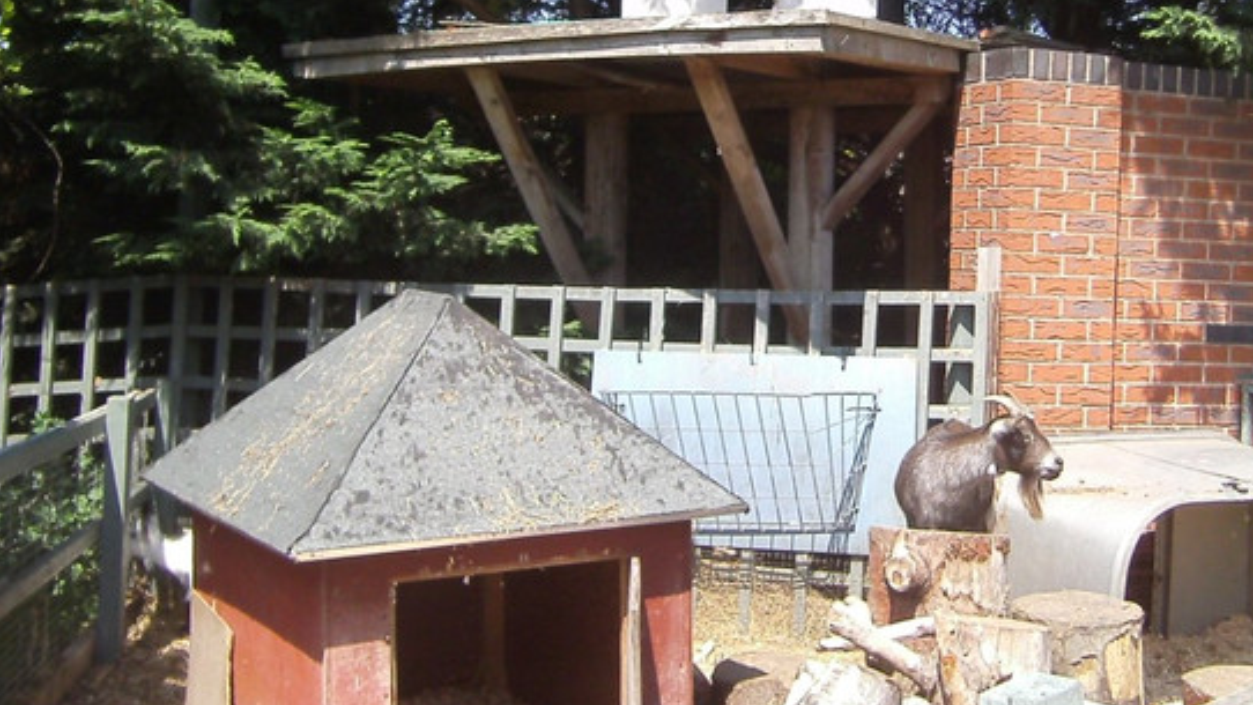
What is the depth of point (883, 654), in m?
5.285
